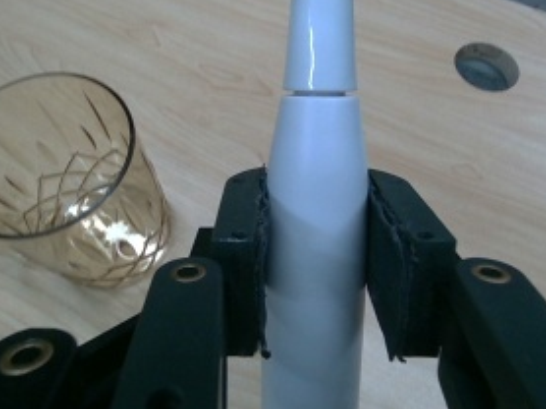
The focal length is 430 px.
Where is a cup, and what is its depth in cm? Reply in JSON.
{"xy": [38, 185], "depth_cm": 22.2}
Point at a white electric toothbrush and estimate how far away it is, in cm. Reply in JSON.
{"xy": [319, 177], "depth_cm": 8.7}
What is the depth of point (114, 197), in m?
0.16
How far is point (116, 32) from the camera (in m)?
0.34
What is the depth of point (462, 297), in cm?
6.6
